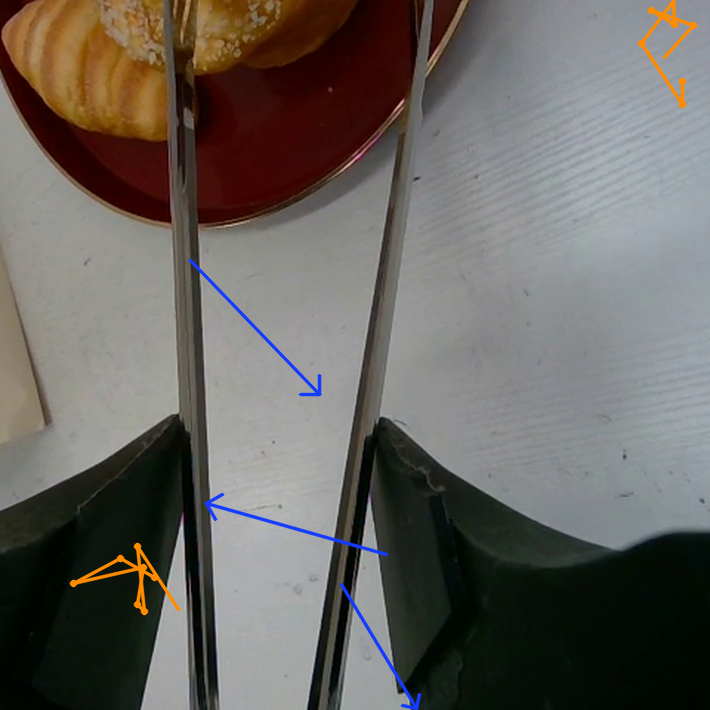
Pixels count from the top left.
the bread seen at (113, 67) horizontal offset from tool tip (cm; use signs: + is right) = -9
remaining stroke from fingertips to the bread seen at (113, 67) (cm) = 22
